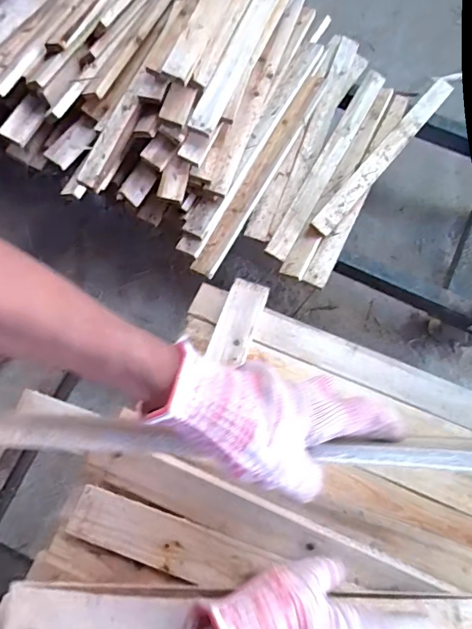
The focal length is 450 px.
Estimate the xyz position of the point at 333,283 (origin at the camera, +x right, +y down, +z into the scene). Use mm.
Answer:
(219, -69, 1022)

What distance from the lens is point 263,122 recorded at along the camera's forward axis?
0.86m

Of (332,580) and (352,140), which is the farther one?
(352,140)

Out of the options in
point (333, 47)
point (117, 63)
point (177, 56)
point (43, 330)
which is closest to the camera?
point (43, 330)

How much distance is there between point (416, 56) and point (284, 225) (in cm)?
76.8

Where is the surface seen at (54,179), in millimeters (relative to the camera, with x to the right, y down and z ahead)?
(-463, -345, 1153)

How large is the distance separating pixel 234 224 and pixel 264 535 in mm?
564

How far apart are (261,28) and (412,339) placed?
2.262 feet

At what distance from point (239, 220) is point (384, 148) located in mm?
334

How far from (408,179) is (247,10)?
1.789 ft

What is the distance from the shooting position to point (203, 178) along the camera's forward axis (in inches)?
30.87

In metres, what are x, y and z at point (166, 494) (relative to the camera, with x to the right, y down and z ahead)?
(-0.066, 0.170, 0.427)

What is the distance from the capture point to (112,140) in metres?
0.73

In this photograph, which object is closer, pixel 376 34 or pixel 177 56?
pixel 177 56

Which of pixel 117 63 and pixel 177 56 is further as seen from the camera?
pixel 117 63

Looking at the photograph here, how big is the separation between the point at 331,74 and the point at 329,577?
92.9 cm

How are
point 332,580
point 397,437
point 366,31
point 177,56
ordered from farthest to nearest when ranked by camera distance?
point 366,31 > point 177,56 > point 332,580 > point 397,437

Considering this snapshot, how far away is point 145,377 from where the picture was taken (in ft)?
0.87

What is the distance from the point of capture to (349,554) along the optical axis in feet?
1.32

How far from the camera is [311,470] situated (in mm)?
290

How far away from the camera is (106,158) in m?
0.72

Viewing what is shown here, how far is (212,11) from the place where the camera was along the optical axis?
72.9cm

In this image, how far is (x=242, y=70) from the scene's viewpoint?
2.565ft
